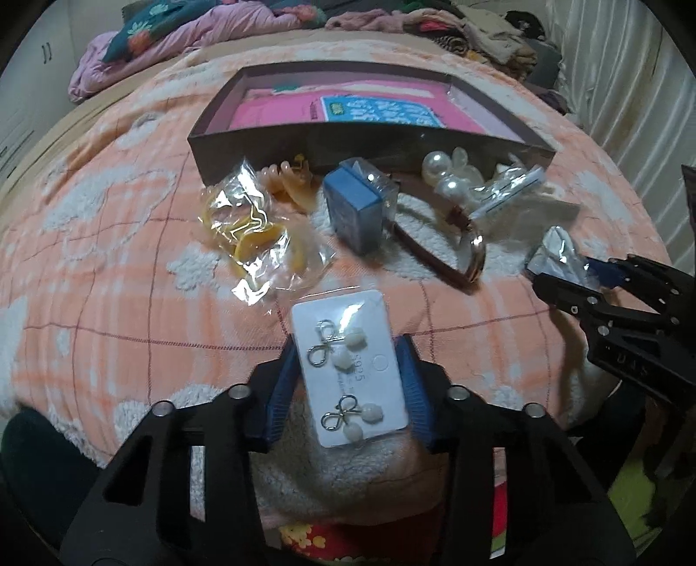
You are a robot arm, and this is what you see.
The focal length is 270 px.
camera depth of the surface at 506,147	16.5cm.
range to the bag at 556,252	13.3cm.
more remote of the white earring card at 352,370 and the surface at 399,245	The surface at 399,245.
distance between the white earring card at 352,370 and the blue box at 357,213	6.7cm.
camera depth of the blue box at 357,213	11.8cm.
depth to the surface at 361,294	11.3cm.
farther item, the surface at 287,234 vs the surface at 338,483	The surface at 287,234.
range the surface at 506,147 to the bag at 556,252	9.2cm.
